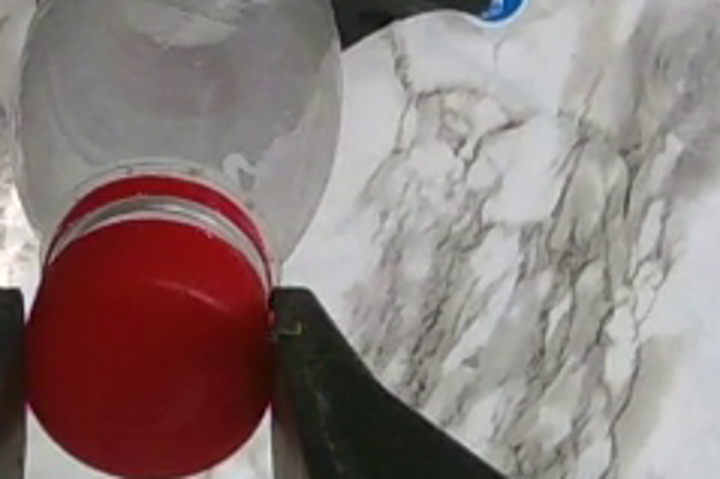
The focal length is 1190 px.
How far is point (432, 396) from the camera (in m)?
0.450
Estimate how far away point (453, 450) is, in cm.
9.2
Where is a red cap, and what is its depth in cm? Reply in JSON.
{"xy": [149, 335], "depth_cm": 14.0}
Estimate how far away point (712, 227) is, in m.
0.464
